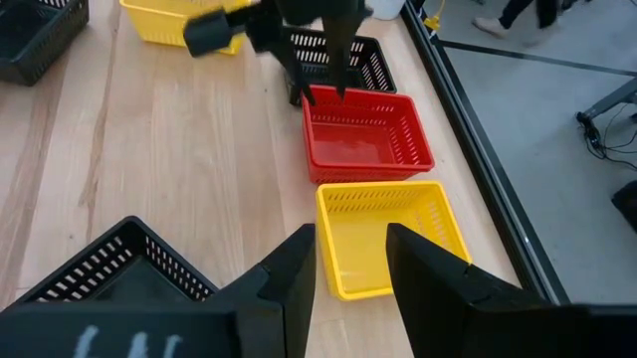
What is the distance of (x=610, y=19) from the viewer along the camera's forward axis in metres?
3.42

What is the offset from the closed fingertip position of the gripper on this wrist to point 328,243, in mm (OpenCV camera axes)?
(-1, 39, 190)

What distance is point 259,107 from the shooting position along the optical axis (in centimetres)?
42.9

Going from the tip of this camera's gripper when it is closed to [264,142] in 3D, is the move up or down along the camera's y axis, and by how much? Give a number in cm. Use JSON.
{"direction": "up", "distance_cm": 6.7}

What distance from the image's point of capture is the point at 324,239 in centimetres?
31.5

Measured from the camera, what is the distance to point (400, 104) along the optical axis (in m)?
0.43

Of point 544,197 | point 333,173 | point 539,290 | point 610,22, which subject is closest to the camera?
point 333,173

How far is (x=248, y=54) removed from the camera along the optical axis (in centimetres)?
47.0

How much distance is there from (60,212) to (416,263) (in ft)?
1.14

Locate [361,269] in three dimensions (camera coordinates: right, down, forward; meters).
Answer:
(0.047, 0.098, 0.355)

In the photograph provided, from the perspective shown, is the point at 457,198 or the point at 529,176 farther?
the point at 529,176

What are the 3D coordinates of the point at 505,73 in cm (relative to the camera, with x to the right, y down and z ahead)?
(135.2, -78.8, 232.2)

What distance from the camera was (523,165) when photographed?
1887 millimetres

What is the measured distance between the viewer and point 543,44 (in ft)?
8.96

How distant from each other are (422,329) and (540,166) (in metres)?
2.28

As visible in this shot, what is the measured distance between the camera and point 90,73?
379mm

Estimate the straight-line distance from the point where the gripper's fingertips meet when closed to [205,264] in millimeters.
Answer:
248

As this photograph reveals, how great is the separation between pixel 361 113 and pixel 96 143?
0.31 meters

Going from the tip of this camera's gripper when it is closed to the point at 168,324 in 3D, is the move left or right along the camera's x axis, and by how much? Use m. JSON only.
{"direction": "left", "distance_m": 0.027}

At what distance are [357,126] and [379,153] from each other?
49 mm

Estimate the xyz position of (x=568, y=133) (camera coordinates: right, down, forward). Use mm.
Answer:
(1722, -330, 2199)

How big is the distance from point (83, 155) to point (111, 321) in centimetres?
37.3

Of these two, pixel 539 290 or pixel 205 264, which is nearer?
pixel 205 264

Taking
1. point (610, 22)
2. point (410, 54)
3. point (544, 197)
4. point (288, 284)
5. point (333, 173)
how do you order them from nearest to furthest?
point (288, 284), point (333, 173), point (410, 54), point (544, 197), point (610, 22)

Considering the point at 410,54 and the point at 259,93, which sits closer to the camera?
the point at 259,93

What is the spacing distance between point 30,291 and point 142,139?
18.5 centimetres

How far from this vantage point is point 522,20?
2.83 metres
